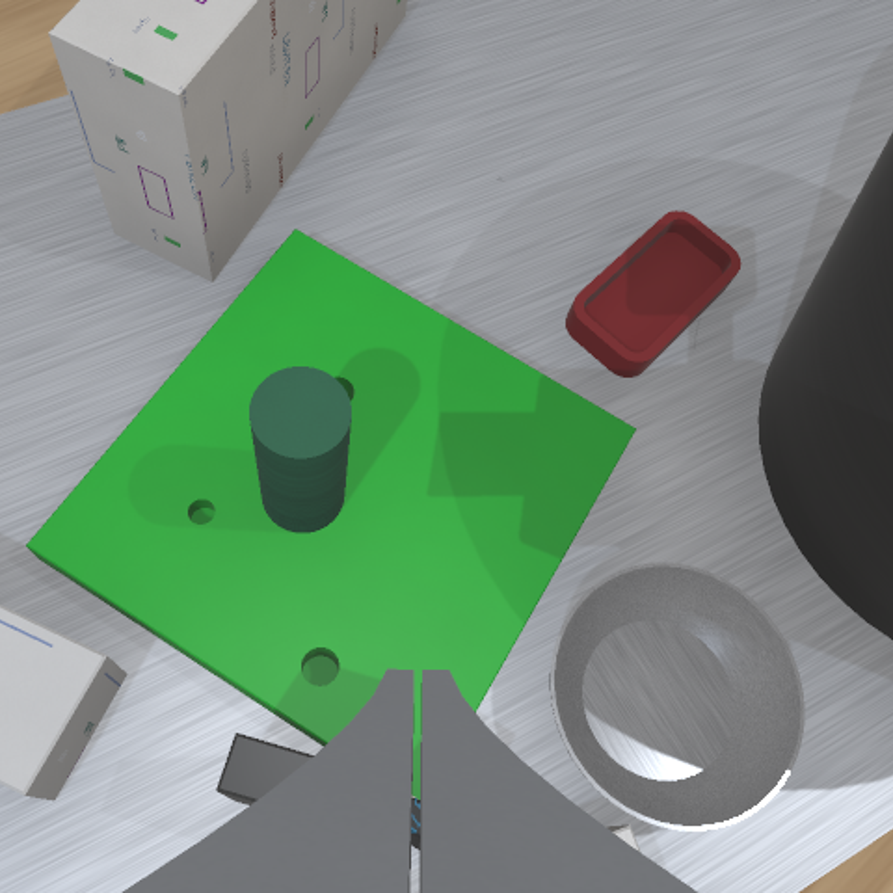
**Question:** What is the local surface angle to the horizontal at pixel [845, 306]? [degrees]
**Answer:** 81°

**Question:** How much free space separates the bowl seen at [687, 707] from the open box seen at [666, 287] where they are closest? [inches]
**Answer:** 3.2in

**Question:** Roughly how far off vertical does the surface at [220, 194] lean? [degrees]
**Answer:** 0°

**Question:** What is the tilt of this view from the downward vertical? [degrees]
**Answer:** 24°

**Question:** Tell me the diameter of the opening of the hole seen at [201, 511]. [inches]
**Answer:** 0.3in

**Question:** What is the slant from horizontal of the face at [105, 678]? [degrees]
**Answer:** 89°

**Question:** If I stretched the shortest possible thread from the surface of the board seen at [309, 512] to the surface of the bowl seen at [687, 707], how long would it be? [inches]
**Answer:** 0.4in

